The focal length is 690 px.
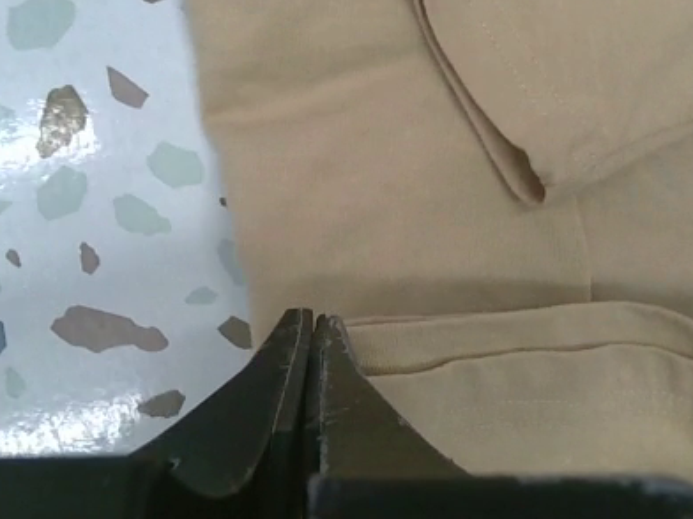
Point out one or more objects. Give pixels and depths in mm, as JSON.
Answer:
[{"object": "tan cloth", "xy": [624, 20], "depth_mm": 198}]

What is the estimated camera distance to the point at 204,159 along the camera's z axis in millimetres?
195

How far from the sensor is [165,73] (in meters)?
0.191

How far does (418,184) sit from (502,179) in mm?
25

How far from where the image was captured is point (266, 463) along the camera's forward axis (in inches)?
2.97

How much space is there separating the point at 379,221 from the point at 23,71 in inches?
4.20

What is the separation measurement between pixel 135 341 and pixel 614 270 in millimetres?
144

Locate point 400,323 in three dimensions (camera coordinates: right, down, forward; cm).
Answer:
(1.5, 1.8, 19.5)

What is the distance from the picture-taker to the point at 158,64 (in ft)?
0.626

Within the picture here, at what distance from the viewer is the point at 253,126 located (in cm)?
19.2

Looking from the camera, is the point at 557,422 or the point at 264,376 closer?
the point at 264,376

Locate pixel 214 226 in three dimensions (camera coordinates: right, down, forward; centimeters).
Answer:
(-3.8, -1.0, 19.7)

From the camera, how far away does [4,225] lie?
189 mm

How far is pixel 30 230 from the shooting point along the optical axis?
190mm

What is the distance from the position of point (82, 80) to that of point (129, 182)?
31 millimetres

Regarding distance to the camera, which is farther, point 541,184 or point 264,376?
point 541,184

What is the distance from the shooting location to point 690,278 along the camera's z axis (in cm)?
21.3

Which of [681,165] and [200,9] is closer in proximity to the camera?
[200,9]
